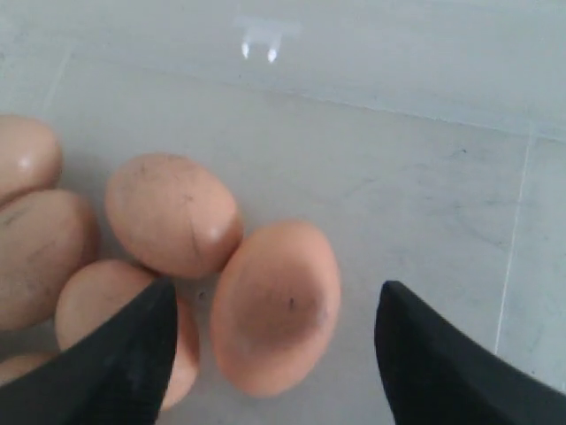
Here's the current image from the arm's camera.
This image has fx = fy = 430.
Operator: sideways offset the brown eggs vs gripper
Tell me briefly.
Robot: It's 0.1 centimeters left.
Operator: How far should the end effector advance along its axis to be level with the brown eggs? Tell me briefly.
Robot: Something like 1.0 centimeters.
